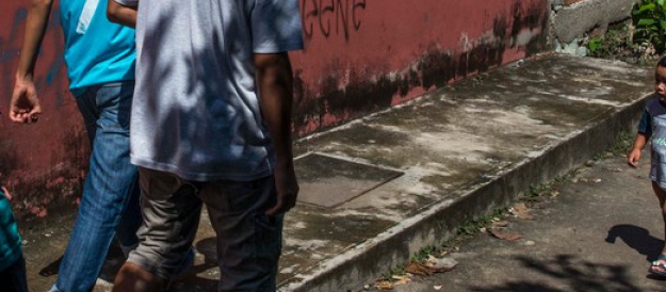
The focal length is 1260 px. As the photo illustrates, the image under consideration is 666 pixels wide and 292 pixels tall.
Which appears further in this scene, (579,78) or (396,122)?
(579,78)

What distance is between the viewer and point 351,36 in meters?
7.06

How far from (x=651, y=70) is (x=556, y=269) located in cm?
371

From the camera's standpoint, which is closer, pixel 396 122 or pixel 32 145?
pixel 32 145

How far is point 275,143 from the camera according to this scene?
3.45m

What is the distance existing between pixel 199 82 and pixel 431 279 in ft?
7.37

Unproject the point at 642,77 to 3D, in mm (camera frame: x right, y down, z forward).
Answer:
(2129, -474, 8681)

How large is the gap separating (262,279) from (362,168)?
2.68 meters

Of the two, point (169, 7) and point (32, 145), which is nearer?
point (169, 7)

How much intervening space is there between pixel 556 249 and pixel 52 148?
2.33 metres

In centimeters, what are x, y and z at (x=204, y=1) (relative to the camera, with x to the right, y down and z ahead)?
(-34, -38, 335)

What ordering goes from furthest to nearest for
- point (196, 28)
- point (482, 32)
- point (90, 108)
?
point (482, 32), point (90, 108), point (196, 28)

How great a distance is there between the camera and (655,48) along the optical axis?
10.4 meters

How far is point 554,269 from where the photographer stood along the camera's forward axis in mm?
5602

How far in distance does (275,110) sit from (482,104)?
449 cm

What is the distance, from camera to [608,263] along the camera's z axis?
5705 mm

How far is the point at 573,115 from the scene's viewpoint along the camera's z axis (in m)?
7.59

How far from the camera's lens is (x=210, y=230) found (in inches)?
207

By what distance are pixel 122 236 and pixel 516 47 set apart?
540 centimetres

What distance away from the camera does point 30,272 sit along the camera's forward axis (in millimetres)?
4756

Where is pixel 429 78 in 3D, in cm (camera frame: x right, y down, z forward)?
(62, -43, 802)

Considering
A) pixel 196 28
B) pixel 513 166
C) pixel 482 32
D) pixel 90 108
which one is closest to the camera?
pixel 196 28

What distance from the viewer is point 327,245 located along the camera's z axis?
5.15m
